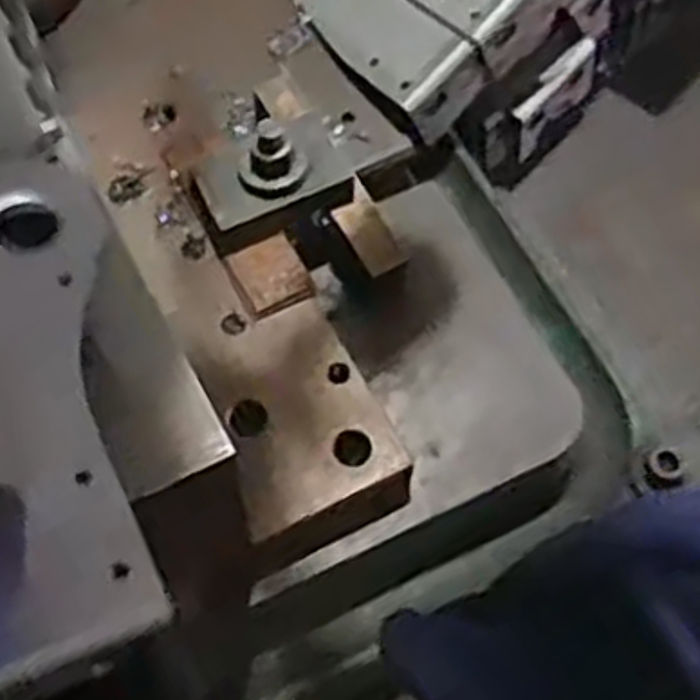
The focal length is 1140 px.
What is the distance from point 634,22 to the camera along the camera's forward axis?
612 millimetres

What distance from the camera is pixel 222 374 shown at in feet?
1.47

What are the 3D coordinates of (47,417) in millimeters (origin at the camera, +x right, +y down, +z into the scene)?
(-85, 19, 314)

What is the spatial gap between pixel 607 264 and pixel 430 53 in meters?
0.15

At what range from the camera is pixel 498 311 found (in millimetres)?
488

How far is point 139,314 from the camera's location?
348 mm

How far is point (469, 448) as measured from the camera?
461 mm

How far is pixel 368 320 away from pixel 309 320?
44mm

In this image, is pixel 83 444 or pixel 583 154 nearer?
pixel 83 444

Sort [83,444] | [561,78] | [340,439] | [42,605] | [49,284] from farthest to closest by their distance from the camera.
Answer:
[561,78] → [340,439] → [49,284] → [83,444] → [42,605]

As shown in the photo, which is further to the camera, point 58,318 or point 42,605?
point 58,318

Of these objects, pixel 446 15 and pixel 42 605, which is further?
pixel 446 15

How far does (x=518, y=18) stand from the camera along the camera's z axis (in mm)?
529

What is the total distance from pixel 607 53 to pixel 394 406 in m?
0.26

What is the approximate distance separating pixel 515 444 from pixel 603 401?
66 millimetres

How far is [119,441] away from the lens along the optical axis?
0.32m

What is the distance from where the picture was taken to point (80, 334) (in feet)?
1.10

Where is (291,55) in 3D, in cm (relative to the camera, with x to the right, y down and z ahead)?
(-2.8, -14.2, 54.7)

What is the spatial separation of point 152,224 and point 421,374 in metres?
0.13

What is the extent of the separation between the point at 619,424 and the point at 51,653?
29.8 cm

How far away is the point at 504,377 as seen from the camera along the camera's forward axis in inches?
18.65

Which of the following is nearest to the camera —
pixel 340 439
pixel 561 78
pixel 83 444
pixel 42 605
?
pixel 42 605

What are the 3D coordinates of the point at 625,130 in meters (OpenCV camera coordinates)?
(0.150, -0.120, 0.635)
